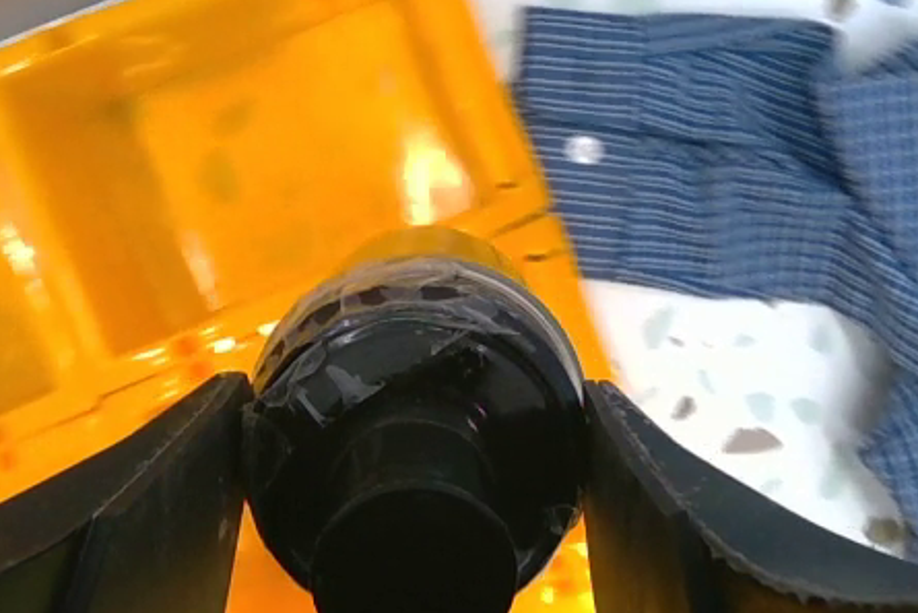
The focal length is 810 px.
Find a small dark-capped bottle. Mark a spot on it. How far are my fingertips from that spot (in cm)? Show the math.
Where the fingertips would meet: pixel (414, 401), depth ≈ 14.8 cm
Small dark-capped bottle: pixel (415, 415), depth ≈ 11.6 cm
Ahead = object depth − fingertip depth = 11.6 − 14.8 = -3.2 cm
Right of the fingertips ≈ 0.2 cm
Down from the fingertips ≈ -0.3 cm
Distance = √(ahead² + right² + down²) = √((-3.2)² + 0.2² + (-0.3)²) = 3.2 cm
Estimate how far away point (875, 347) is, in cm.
37.6
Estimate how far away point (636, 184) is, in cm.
35.2
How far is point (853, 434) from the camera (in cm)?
37.7
